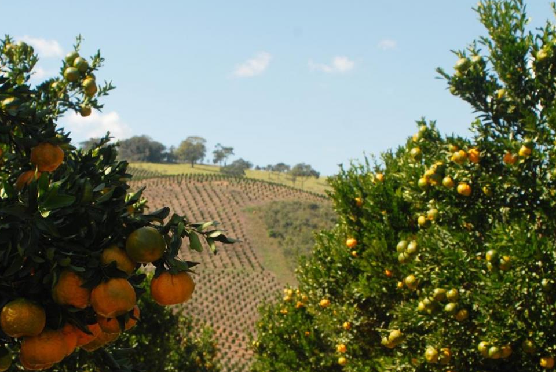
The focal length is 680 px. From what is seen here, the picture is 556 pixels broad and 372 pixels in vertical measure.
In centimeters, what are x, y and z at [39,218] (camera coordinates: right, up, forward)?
(-66, -9, 184)

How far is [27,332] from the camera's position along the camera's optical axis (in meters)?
1.91

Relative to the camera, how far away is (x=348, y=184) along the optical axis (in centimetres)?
1160

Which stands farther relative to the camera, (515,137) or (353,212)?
(353,212)

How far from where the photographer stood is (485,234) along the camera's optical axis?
6.49 m

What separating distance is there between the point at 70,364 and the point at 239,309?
4503cm

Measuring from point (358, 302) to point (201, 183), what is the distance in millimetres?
61217

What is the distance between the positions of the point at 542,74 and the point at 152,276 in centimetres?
537

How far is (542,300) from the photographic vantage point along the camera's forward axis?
5.79 m

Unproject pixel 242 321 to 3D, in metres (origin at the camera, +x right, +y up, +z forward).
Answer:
(-2.45, -9.37, 46.14)

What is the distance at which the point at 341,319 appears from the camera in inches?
430

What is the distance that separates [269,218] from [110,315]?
6024 cm

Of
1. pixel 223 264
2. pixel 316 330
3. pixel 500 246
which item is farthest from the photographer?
pixel 223 264

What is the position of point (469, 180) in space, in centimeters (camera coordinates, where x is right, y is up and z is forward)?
(175, 4, 646)

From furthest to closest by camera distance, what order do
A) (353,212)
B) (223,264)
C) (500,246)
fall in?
(223,264) > (353,212) > (500,246)

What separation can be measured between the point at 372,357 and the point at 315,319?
11.9 feet

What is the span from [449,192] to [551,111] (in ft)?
3.74

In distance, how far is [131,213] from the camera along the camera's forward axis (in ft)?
7.66

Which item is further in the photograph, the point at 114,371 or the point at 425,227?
the point at 425,227

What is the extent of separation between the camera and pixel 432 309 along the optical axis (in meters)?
6.05

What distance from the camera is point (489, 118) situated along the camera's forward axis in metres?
6.81

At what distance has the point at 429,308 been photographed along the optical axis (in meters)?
6.04

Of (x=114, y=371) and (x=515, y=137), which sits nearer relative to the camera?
(x=114, y=371)
